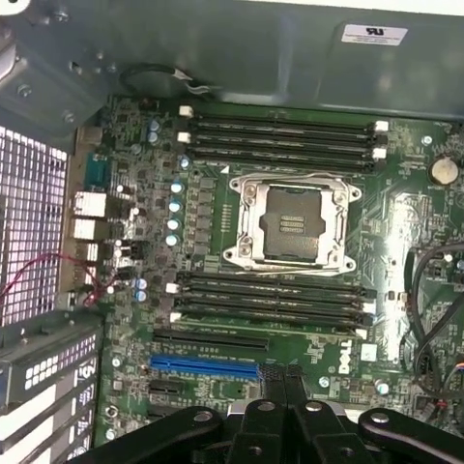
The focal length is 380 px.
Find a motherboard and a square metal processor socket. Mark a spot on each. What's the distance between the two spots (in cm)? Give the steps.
Motherboard: pixel (251, 231), depth ~ 29.5 cm
Square metal processor socket: pixel (293, 221), depth ~ 29.8 cm
Difference across the image ~ 3.3 cm
Depth difference = 29.8 - 29.5 = 0.3 cm
Distance = sqrt(difference across the image**2 + depth difference**2) = sqrt(3.3**2 + 0.3**2) = 3.3 cm
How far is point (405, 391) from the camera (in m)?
0.296
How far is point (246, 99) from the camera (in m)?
0.297
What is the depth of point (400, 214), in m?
0.298
